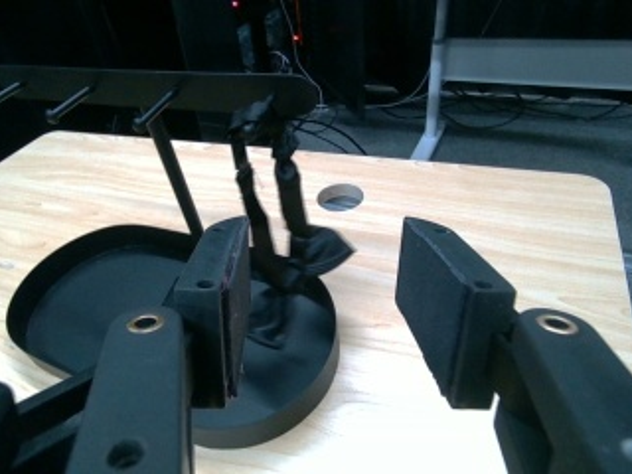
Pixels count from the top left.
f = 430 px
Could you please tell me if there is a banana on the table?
No, there isn't.

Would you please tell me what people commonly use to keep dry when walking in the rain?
People commonly use an umbrella to keep dry in the rain.

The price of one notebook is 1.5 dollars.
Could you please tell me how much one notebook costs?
One notebook costs 1.5 dollars.

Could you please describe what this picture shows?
An open black gripper faces a light wooden table with a black stand that has pegs, a shallow tray-like base and a dark strip of material hanging from it.

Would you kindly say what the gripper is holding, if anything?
The gripper is not holding anything, as its jaws are open.

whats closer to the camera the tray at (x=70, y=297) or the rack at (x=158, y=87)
The nearer one is the rack.

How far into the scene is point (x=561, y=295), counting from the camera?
Roughly 339 millimetres.

